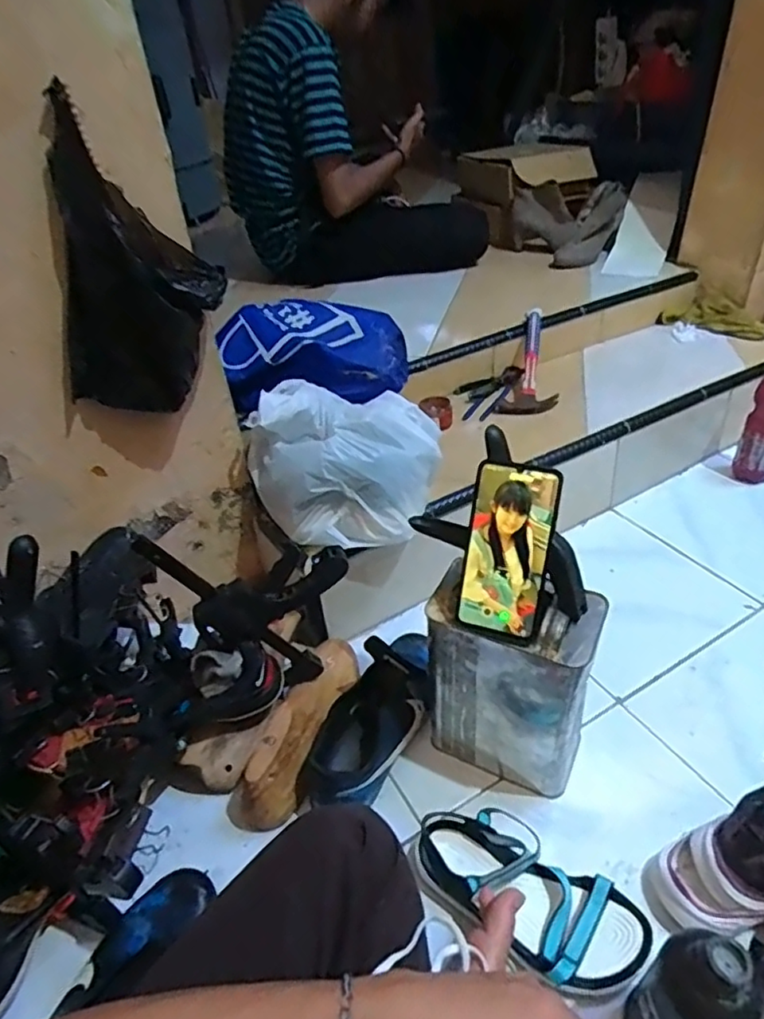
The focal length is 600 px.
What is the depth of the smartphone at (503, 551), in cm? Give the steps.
Edges: (521, 466), (495, 635)
Physical span parallel to the image plane ≈ 16.2 cm
Span in the image = √((521 - 495)² + (635 - 466)²) = 171 px
Distance from the camera = focal length · physical span / span in the image = 600 · 16.2 / 171 = 56.8 cm
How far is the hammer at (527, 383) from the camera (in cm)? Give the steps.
Edges: (539, 311), (506, 415)
Physical span parallel to the image plane ≈ 20.9 cm
Span in the image = √((539 - 506)² + (415 - 311)²) = 109 px
Distance from the camera = focal length · physical span / span in the image = 600 · 20.9 / 109 = 115.0 cm
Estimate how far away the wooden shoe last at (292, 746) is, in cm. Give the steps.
Edges: (341, 640), (250, 832)
Physical span parallel to the image plane ≈ 26.5 cm
Span in the image = √((341 - 250)² + (832 - 640)²) = 212 px
Distance from the camera = focal length · physical span / span in the image = 600 · 26.5 / 212 = 75.0 cm
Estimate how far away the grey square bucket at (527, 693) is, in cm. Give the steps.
Edges: (587, 590), (538, 794)
Physical span parallel to the image plane ≈ 23.1 cm
Span in the image = √((587 - 538)² + (794 - 590)²) = 210 px
Distance from the camera = focal length · physical span / span in the image = 600 · 23.1 / 210 = 66.0 cm
